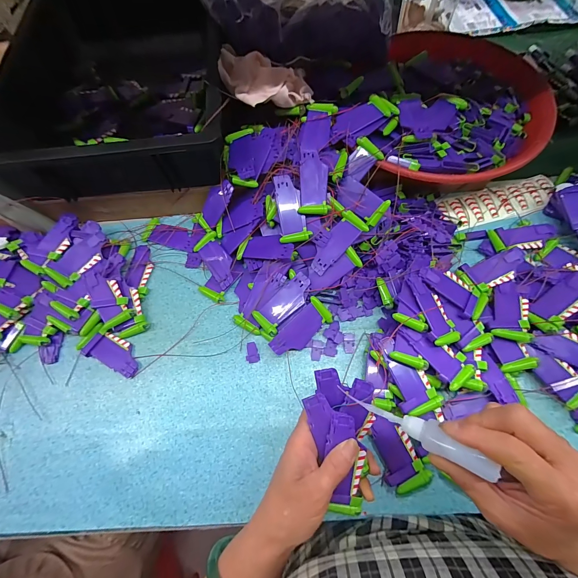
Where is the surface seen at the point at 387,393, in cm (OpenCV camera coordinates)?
(11.7, 12.5, 34.7)

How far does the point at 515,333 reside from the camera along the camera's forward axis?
34.9 cm

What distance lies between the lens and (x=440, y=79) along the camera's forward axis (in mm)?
459

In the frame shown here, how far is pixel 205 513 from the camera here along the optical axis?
0.329 m

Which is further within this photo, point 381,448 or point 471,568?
point 381,448

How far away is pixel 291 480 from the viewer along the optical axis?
25.4 cm

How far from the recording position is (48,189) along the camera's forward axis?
0.385m

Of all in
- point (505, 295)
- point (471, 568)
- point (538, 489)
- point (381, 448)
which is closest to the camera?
point (538, 489)

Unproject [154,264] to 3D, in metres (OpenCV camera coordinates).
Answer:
(-0.205, -0.037, 0.444)

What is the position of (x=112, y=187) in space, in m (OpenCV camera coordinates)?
(-0.249, -0.143, 0.409)

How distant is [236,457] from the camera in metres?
0.348

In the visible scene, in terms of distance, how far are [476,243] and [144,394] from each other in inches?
19.95

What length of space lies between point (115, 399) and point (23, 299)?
7.69 inches

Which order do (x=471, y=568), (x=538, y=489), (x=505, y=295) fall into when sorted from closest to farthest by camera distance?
(x=538, y=489)
(x=471, y=568)
(x=505, y=295)

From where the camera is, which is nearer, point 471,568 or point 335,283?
point 471,568

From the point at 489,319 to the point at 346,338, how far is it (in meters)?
0.181

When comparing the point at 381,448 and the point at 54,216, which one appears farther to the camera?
the point at 54,216

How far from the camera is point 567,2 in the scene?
2.152ft

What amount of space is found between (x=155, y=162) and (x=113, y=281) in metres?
0.175

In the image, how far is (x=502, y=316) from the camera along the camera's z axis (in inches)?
14.51

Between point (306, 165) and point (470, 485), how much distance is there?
0.365m

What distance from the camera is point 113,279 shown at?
41.4 centimetres

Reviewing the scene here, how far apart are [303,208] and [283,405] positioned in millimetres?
254
